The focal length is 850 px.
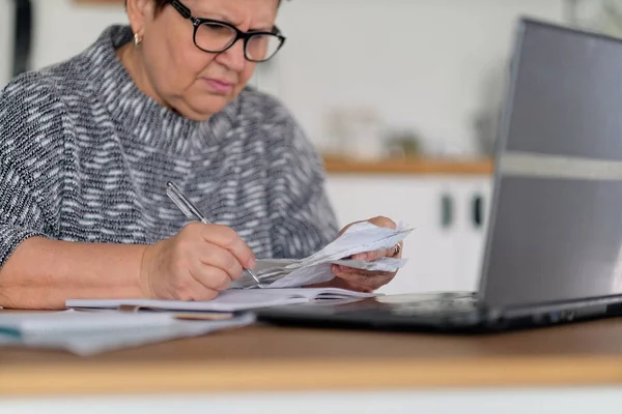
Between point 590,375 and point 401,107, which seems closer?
point 590,375

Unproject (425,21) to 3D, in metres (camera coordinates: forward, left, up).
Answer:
(3.15, -0.43, 0.69)

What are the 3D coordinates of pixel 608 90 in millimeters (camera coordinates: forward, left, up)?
(729, -256, 101)

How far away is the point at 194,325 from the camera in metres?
0.72

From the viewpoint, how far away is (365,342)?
0.65 meters

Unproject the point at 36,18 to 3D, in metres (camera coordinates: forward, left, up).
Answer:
(3.01, 0.98, 0.67)

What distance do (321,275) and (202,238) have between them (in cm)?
23

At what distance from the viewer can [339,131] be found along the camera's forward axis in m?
3.07

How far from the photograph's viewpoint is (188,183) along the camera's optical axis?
1396 mm

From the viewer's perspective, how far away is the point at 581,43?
685mm

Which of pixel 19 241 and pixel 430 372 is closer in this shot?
pixel 430 372

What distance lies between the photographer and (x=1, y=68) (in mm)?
2926

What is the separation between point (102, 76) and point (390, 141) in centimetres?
183

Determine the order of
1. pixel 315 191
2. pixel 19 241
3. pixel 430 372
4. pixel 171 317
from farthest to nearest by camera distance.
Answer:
pixel 315 191, pixel 19 241, pixel 171 317, pixel 430 372

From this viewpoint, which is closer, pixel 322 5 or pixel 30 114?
pixel 30 114

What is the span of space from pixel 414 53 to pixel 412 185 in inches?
23.9

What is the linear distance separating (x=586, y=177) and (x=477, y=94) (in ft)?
8.29

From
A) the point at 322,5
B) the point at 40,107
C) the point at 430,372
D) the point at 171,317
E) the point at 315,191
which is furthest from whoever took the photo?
the point at 322,5

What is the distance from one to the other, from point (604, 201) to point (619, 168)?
0.13 feet

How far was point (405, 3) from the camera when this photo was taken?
3145 millimetres

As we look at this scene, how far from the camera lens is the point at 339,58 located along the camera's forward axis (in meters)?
3.13

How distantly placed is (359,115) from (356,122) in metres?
0.04

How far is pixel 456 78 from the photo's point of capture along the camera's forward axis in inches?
125
